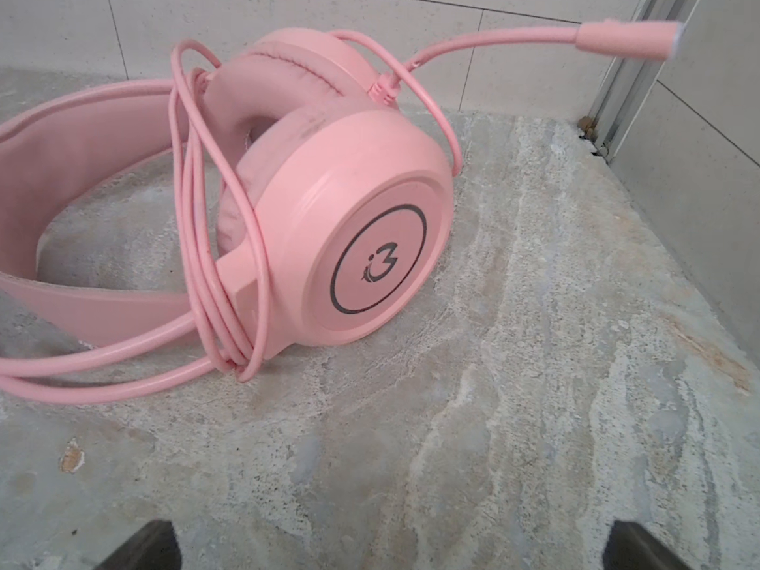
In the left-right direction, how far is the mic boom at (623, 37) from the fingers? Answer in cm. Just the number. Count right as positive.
+7.4
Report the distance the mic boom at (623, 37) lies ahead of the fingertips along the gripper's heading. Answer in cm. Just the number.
9.0
